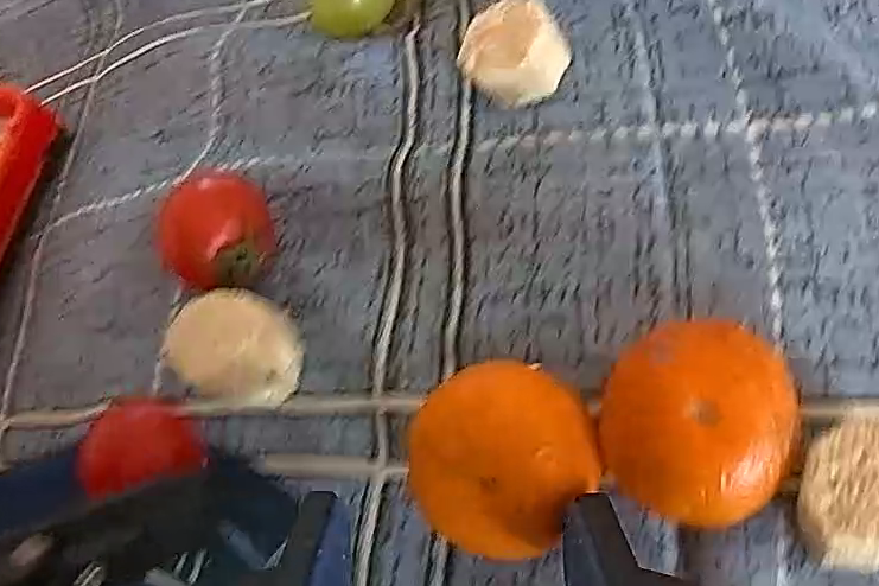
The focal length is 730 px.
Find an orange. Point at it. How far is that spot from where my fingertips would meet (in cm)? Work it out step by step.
Where the fingertips would meet: at (452, 527), depth ≈ 12.9 cm
Orange: at (503, 448), depth ≈ 12.1 cm
Ahead = object depth − fingertip depth = 12.1 − 12.9 = -0.8 cm
Right of the fingertips ≈ 0.8 cm
Down from the fingertips ≈ -1.6 cm
Straight-line distance = √(ahead² + right² + down²) = √((-0.8)² + 0.8² + (-1.6)²) = 2.0 cm
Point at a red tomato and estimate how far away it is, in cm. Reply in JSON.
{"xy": [214, 223], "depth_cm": 17.1}
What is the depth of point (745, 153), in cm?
15.6
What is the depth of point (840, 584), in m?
0.12
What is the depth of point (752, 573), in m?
0.12
